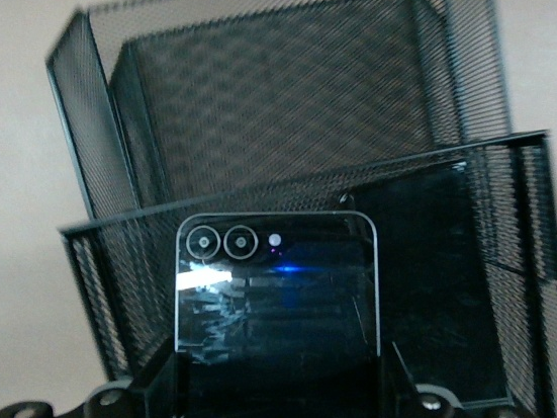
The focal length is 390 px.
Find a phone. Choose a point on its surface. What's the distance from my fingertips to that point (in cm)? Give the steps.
Where the fingertips would meet: at (284, 355), depth: about 16.4 cm
Phone: at (279, 345), depth: about 13.8 cm
Forward = object depth - fingertip depth = 13.8 - 16.4 = -2.6 cm
Right of the fingertips: about 0.0 cm
Down from the fingertips: about -1.3 cm
Straight-line distance = sqrt(forward^2 + right^2 + down^2) = sqrt((-2.6)^2 + 0.0^2 + (-1.3)^2) = 2.9 cm
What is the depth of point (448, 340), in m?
0.22
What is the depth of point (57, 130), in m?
0.33
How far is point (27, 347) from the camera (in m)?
0.35
